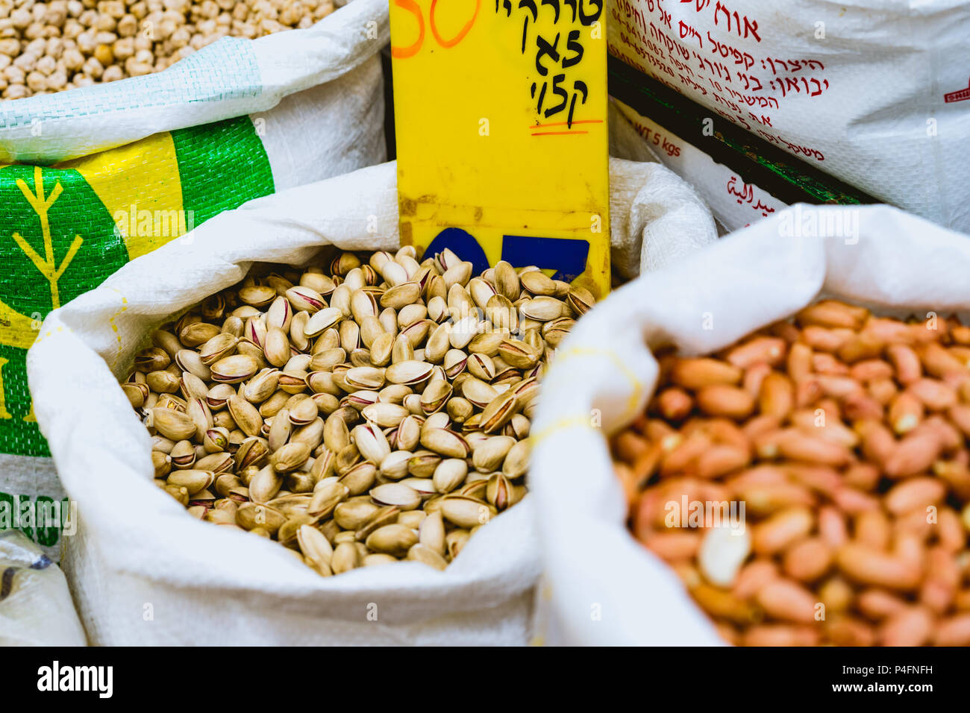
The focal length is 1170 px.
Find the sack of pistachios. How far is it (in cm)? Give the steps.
Position in the image: (309, 429)
Opposite edges: (76, 502), (711, 225)
Size in pixels = √((711 − 76)² + (502 − 225)²) = 693 px
True size ≈ 24.6 cm
Depth = focal length × true size / size in pixels = 1170 × 24.6 / 693 = 41.5 cm
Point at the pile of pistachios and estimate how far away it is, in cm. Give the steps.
Position in the image: (354, 402)
Opposite edges: (152, 441), (591, 305)
Size in pixels = √((591 − 152)² + (441 − 305)²) = 460 px
True size ≈ 16.9 cm
Depth = focal length × true size / size in pixels = 1170 × 16.9 / 460 = 43.0 cm
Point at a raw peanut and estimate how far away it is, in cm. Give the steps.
Position in the image: (877, 567)
Opposite edges: (836, 555), (918, 581)
Size in pixels = √((918 − 836)² + (581 − 555)²) = 86 px
True size ≈ 2.1 cm
Depth = focal length × true size / size in pixels = 1170 × 2.1 / 86 = 28.6 cm
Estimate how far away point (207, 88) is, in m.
0.45
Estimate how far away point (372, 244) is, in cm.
49.1
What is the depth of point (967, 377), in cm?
32.8
